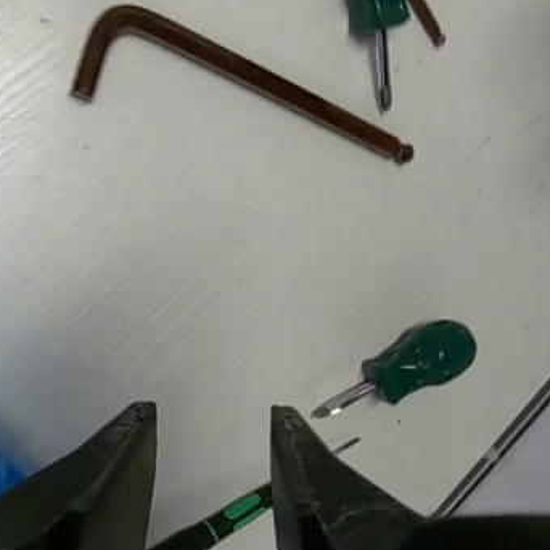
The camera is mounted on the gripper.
Seen from the camera, the reddish-brown L-shaped hex key at (x=126, y=20) lies at a depth of 0.27m.
The along-axis distance from the fingertips to the green-handled screwdriver at (x=430, y=354) works out to 0.13m.
The left/right gap between the gripper fingers and the green-handled screwdriver at (x=430, y=354) measures 0.11m right.
Relative to the end effector, the reddish-brown L-shaped hex key at (x=126, y=20) falls on the left.
